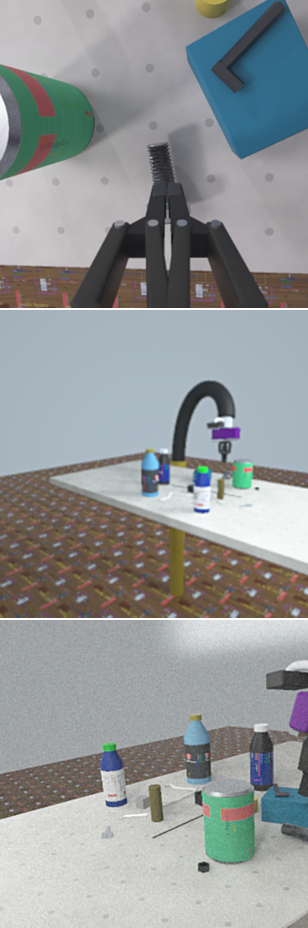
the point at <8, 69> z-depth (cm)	15
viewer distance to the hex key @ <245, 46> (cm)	16
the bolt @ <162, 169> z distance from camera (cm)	21
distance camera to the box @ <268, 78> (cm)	17
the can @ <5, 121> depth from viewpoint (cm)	14
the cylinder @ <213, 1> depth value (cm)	19
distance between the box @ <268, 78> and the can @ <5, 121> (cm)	16
